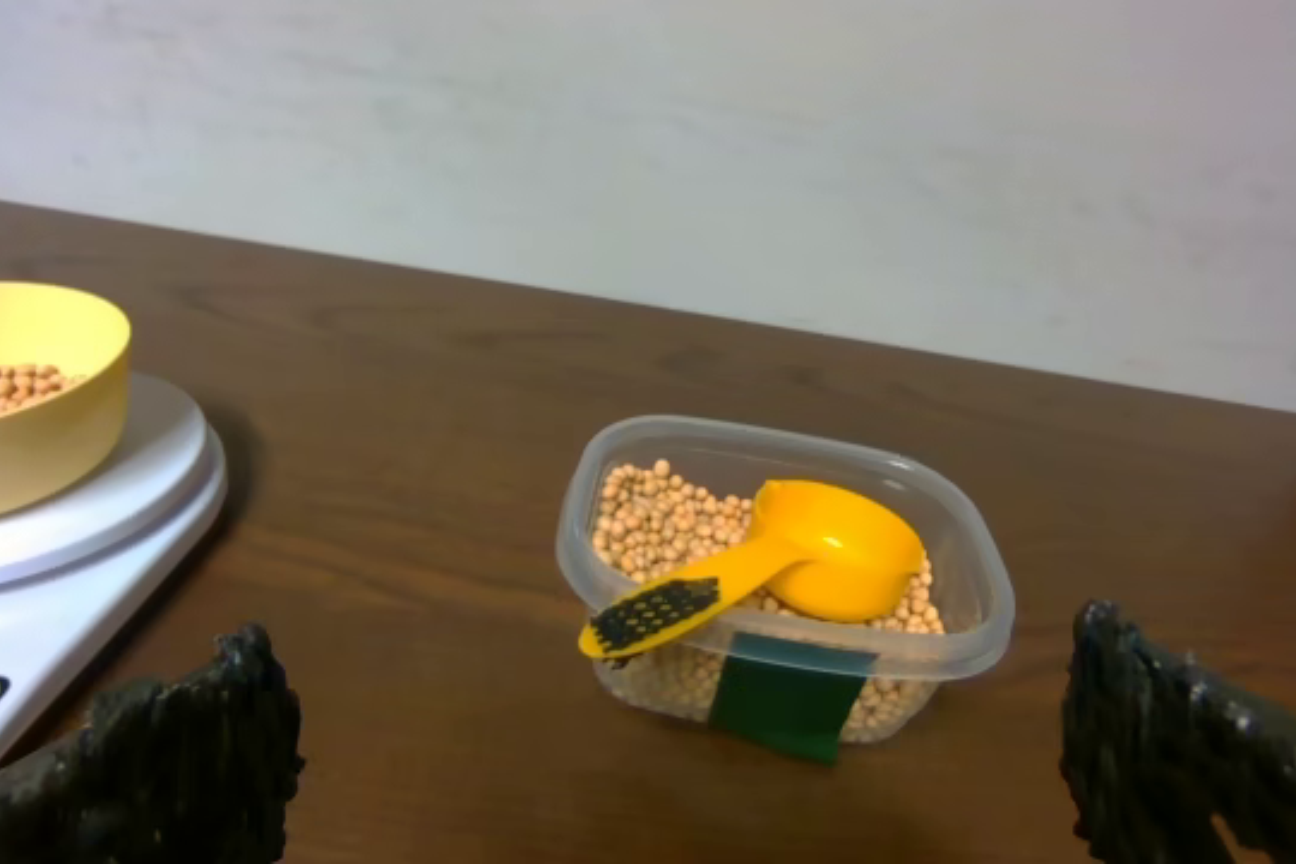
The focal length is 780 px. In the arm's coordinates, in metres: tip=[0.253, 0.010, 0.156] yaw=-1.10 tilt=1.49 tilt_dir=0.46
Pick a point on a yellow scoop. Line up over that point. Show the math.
Yellow scoop: at (831, 548)
Spot straight below the gripper: below the image
Gap right in the image ≈ 0.074 m
Gap up in the image ≈ 0.163 m
Image right, in the arm's axes = (cos(yaw), sin(yaw)) = (cos(-1.10), sin(-1.10)) = (0.454, -0.891)
Image up, in the arm's axes = (-sin(yaw), cos(yaw)) = (0.891, 0.454)
Move = gap right * image right + gap up * image up = 0.074 * (0.454, -0.891) + 0.163 * (0.891, 0.454) = (0.179, 0.008) m
Goal = tip + move = (0.253, 0.010) + (0.179, 0.008) = (0.432, 0.018) m
Length of the move = sqrt(0.179^2 + 0.008^2) = 0.179 m
Lined up before moving (within 0.02 m)? 0.179 >= 0.02, so no
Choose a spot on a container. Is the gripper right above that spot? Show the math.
Container: at (726, 457)
Spot straight below the gripper: below the image
Gap right in the image ≈ 0.039 m
Gap up in the image ≈ 0.219 m
Image right, in the arm's axes = (cos(yaw), sin(yaw)) = (cos(-1.10), sin(-1.10)) = (0.454, -0.891)
Image up, in the arm's axes = (-sin(yaw), cos(yaw)) = (0.891, 0.454)
Move = gap right * image right + gap up * image up = 0.039 * (0.454, -0.891) + 0.219 * (0.891, 0.454) = (0.213, 0.065) m
Goal = tip + move = (0.253, 0.010) + (0.213, 0.065) = (0.466, 0.075) m
Length of the move = sqrt(0.213^2 + 0.065^2) = 0.223 m
Lined up (within 0.02 m)? 0.223 >= 0.02, so no
